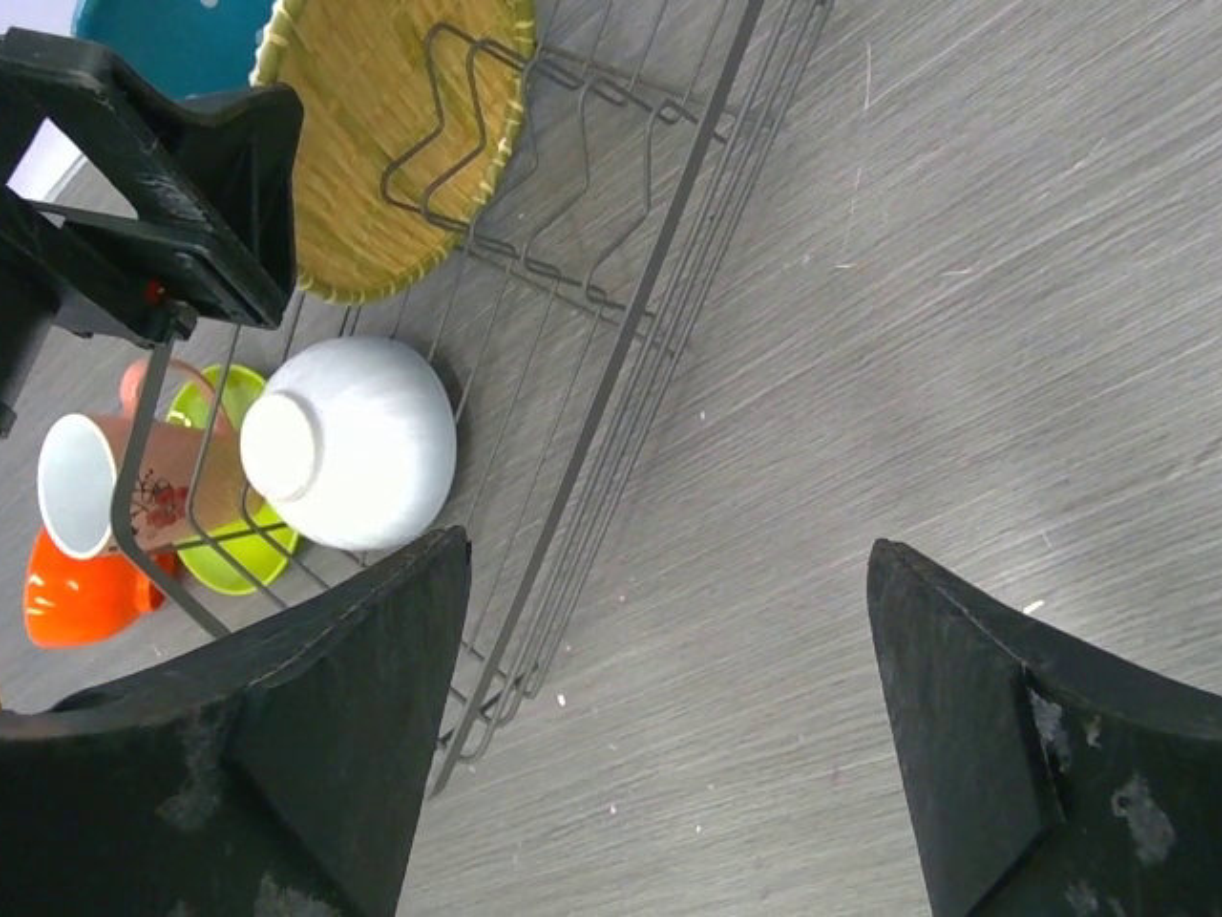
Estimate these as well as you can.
Which of the image's two halves, left or right, should you print if you want the orange bowl at 86,597 out of the print?
=> right
Which way must the camera pan, left or right, for the pink mug to arrive at the middle of the frame?
=> left
